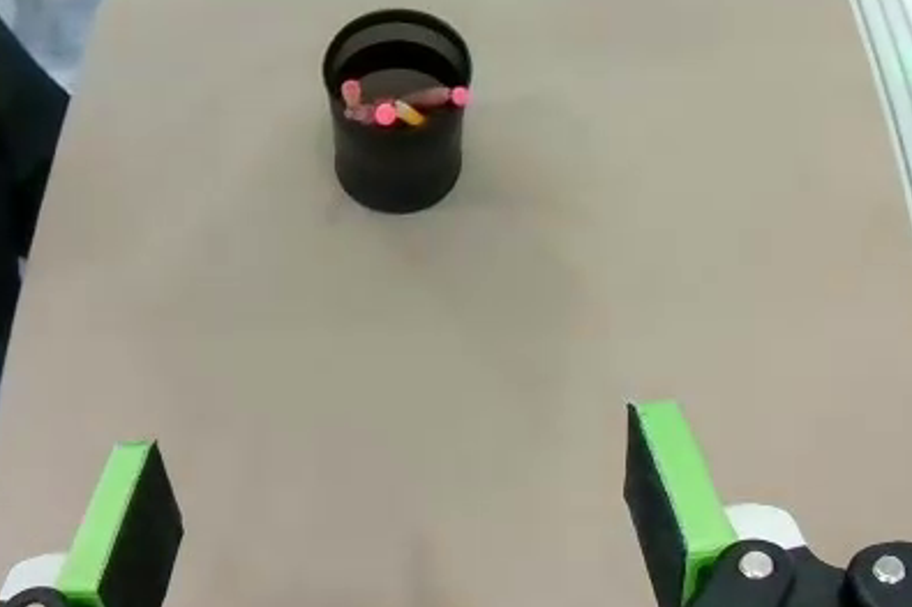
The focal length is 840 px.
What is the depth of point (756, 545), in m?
0.10
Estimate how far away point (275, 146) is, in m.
0.55
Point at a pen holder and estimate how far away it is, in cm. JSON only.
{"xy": [398, 162], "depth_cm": 47.1}
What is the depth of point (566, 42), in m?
0.58
